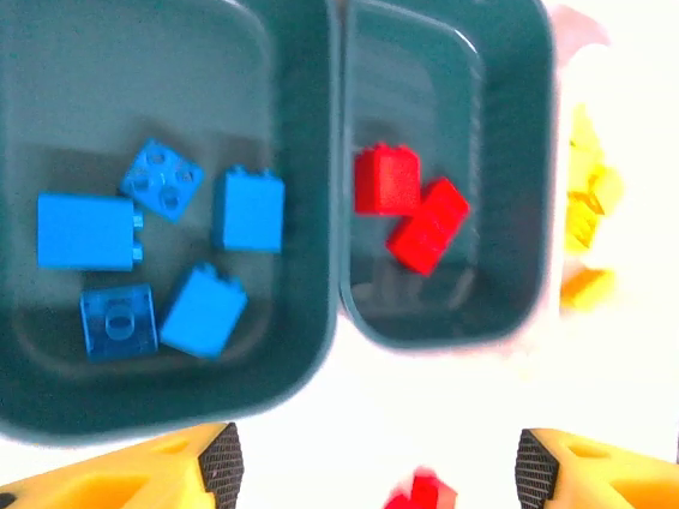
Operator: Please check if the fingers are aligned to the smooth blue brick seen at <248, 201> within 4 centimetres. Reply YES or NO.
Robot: NO
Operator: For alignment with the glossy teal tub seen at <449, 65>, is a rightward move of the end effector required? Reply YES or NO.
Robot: YES
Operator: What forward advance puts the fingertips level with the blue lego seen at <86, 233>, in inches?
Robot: Approximately 5.2 inches.
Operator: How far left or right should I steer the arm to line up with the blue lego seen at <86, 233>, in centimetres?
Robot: 13.6 centimetres to the left, more or less.
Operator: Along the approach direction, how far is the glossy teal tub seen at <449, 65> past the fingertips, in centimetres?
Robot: About 32.3 centimetres.
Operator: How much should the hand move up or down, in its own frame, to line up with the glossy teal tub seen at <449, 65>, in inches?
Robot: You'd move 2.3 inches up.
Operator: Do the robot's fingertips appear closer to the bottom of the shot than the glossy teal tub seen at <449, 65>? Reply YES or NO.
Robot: YES.
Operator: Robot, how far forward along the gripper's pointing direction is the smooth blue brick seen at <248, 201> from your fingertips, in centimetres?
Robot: Something like 17.7 centimetres.
